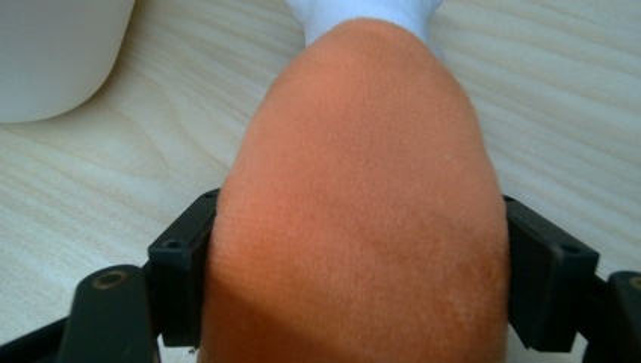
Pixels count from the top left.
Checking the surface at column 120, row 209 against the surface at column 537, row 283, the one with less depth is the surface at column 537, row 283.
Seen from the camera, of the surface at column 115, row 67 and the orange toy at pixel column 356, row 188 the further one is the surface at column 115, row 67.
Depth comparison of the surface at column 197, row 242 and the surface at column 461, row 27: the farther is the surface at column 461, row 27.
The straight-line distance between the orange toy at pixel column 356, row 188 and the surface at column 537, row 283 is 40 millimeters.
